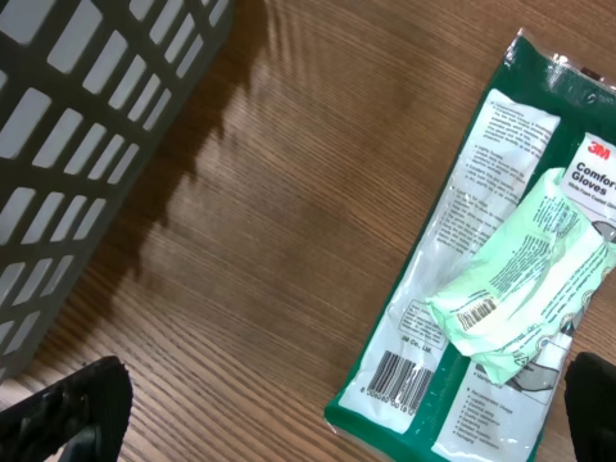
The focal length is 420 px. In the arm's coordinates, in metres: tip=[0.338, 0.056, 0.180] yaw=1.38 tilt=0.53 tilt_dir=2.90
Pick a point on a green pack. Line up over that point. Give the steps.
Green pack: pixel (420, 404)
Spot straight below the gripper: (338, 302)
Error right in the picture ≈ 0.054 m
Error up in the picture ≈ -0.065 m
Picture right, in the arm's axes = (cos(yaw), sin(yaw)) = (cos(1.38), sin(1.38)) = (0.190, 0.982)
Picture up, in the arm's axes = (-sin(yaw), cos(yaw)) = (-0.982, 0.190)
Move = error right × picture right + error up × picture up = 0.054 × (0.190, 0.982) + (-0.065) × (-0.982, 0.190) = (0.074, 0.041) m
Target = tip + move = (0.338, 0.056) + (0.074, 0.041) = (0.412, 0.097) m
Distance to move = √(0.074² + 0.041²) = 0.085 m
Lined up already (within 0.02 m)? 0.085 ≥ 0.02, so no
